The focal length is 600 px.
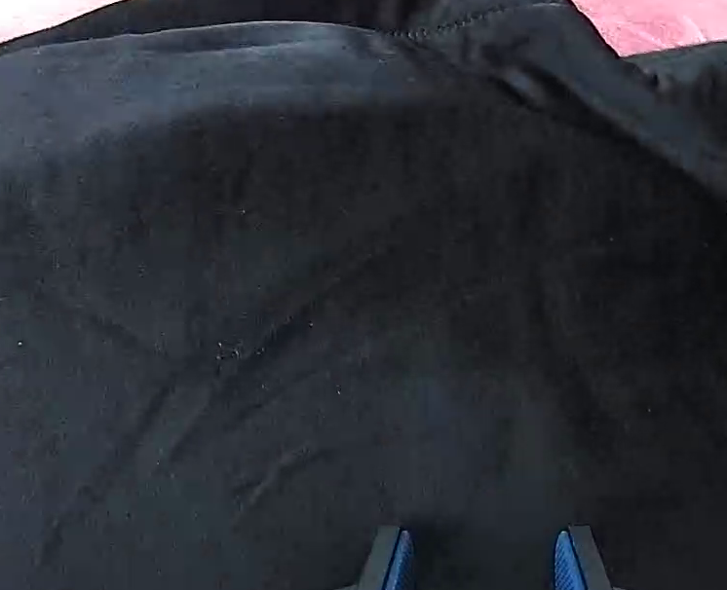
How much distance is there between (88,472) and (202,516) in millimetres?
26

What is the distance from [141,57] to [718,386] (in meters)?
0.197

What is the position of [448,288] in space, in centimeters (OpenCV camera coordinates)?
(2.1, -0.2, 15.0)

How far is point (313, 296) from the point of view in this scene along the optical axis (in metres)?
0.141

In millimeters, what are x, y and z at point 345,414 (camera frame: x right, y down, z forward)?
(-4, 26, 132)

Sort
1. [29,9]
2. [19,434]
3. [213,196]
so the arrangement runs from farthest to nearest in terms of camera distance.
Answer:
[29,9] > [213,196] > [19,434]

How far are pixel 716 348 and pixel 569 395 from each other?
0.058 meters

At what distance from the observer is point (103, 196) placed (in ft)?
0.441

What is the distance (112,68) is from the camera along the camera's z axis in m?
0.155

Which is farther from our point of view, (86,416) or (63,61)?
(63,61)

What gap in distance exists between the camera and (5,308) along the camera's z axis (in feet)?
0.401

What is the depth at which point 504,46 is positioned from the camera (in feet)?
0.582

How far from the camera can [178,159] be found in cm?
14.0

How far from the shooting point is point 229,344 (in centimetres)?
13.2

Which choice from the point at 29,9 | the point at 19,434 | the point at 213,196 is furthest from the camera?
the point at 29,9

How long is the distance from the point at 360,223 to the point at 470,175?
0.035m

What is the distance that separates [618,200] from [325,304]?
0.306ft

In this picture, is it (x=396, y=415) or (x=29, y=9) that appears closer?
(x=396, y=415)

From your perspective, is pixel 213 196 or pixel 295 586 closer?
pixel 295 586

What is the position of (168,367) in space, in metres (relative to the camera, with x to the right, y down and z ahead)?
(-0.043, 0.015, 0.126)

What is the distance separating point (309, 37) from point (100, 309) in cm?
10.1

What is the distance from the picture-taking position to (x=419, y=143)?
0.158m

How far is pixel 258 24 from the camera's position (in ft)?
0.578
